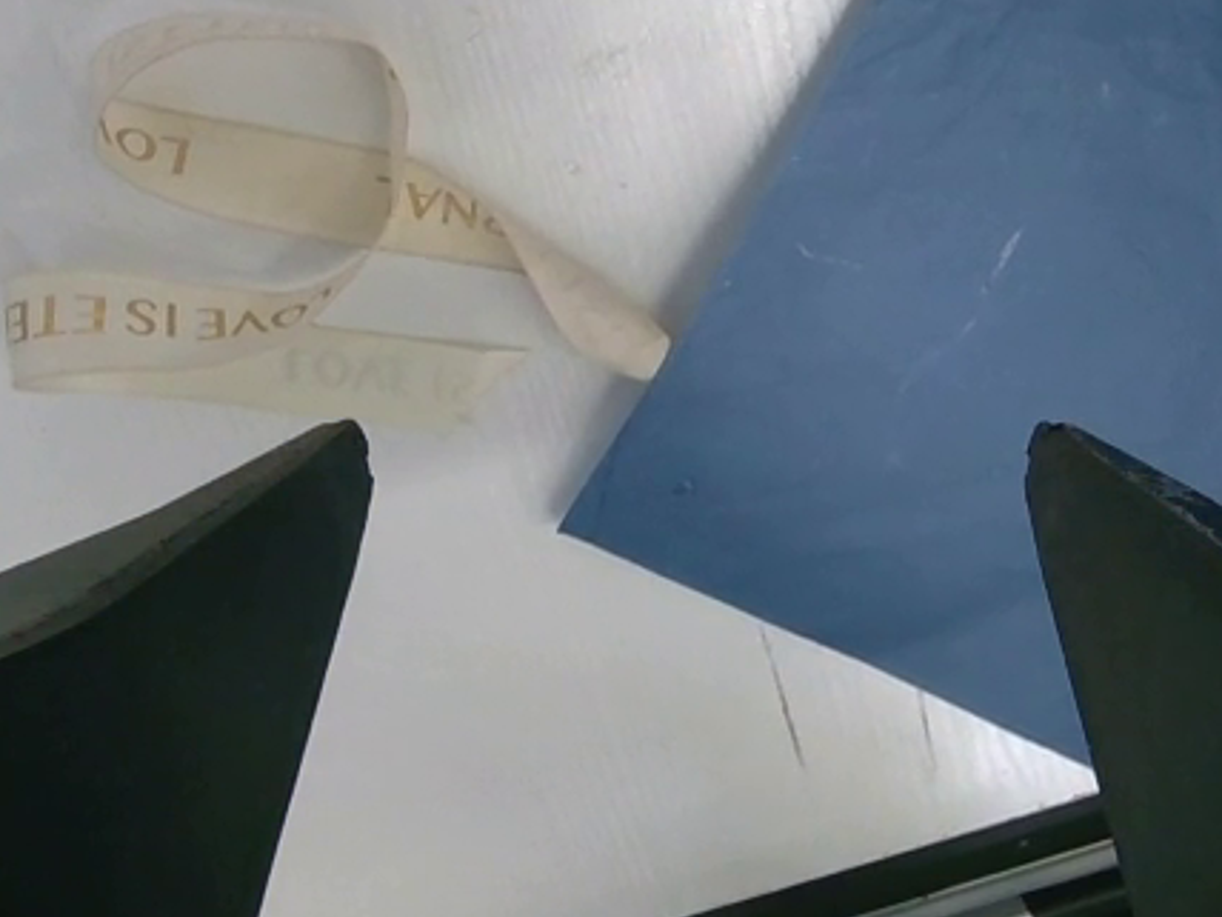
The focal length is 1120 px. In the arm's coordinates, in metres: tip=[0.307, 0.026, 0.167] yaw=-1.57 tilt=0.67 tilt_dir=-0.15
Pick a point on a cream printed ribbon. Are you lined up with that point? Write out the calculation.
Cream printed ribbon: at (87, 329)
Going straight down, the gripper lands at: (633, 259)
Gap right in the picture ≈ -0.126 m
Gap up in the picture ≈ -0.009 m
Picture right, in the arm's axes = (cos(yaw), sin(yaw)) = (cos(-1.57), sin(-1.57)) = (0.001, -1.000)
Picture up, in the arm's axes = (-sin(yaw), cos(yaw)) = (1.000, 0.001)
Move = gap right * picture right + gap up * picture up = -0.126 * (0.001, -1.000) + (-0.009) * (1.000, 0.001) = (-0.009, 0.126) m
Goal = tip + move = (0.307, 0.026) + (-0.009, 0.126) = (0.298, 0.152) m
Length of the move = sqrt((-0.009)^2 + 0.126^2) = 0.126 m
Lined up (within 0.02 m)? 0.126 >= 0.02, so no
